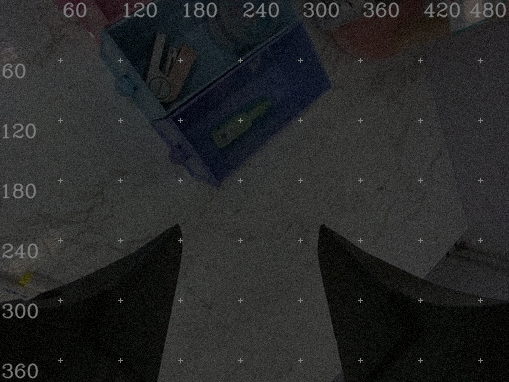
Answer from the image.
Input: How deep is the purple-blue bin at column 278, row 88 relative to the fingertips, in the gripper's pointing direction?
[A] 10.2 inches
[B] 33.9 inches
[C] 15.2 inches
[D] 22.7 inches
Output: [A]
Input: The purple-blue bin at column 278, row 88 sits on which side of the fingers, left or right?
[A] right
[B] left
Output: [A]
